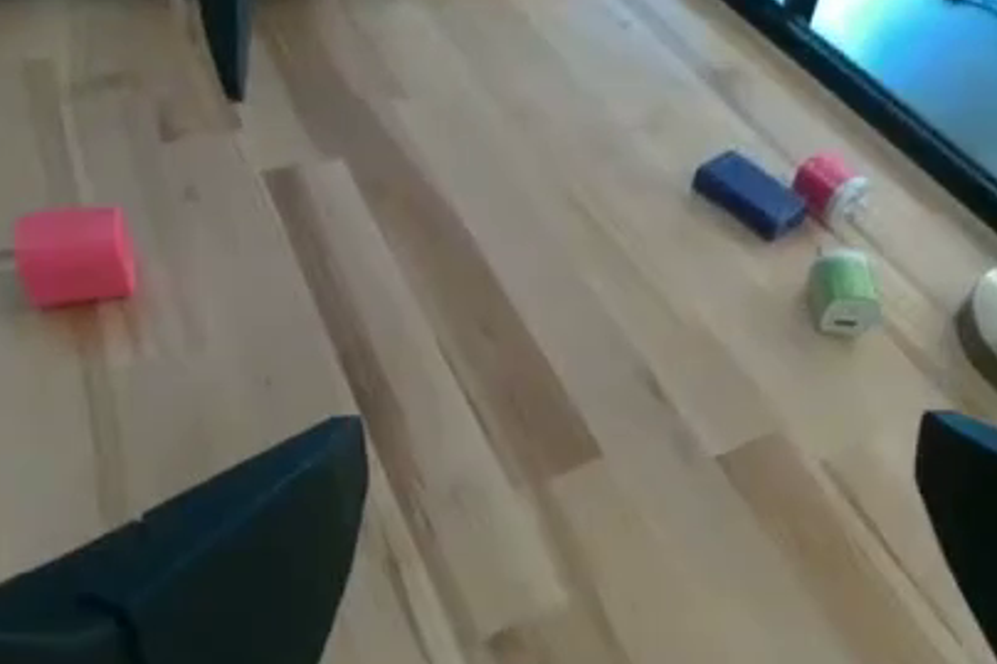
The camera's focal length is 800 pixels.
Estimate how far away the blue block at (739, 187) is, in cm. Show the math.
True span: about 6.5 cm
Opposite edges: (705, 164), (796, 226)
Span in pixels = sqrt((796 - 705)^2 + (226 - 164)^2) = 110 px
Depth = focal length * true span / span in pixels = 800 * 6.5 / 110 = 47.3 cm
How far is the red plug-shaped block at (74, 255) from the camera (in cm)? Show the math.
True span: about 4.1 cm
Opposite edges: (67, 207), (81, 302)
Span in pixels = sqrt((81 - 67)^2 + (302 - 207)^2) = 96 px
Depth = focal length * true span / span in pixels = 800 * 4.1 / 96 = 34.2 cm
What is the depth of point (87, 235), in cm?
33.6
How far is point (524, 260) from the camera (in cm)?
41.8
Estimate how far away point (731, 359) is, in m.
0.395
